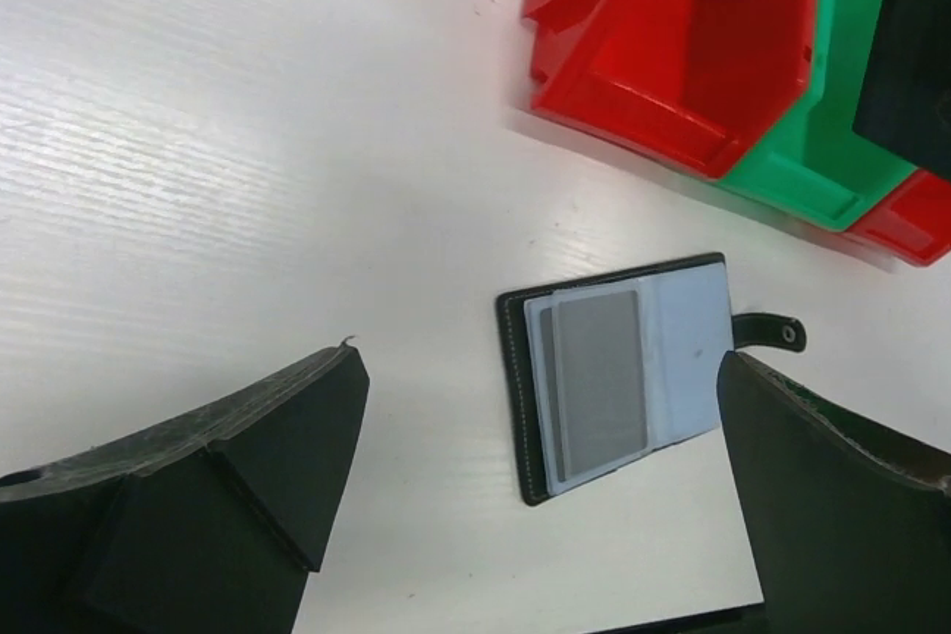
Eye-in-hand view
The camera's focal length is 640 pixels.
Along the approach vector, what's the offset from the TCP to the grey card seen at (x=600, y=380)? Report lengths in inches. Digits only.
3.4
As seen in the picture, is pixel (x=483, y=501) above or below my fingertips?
Below.
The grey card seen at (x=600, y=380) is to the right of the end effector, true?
Yes.
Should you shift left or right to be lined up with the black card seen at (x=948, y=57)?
right
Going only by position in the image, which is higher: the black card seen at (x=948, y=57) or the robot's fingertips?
The black card seen at (x=948, y=57).
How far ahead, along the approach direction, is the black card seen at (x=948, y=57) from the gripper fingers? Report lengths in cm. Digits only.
12.3
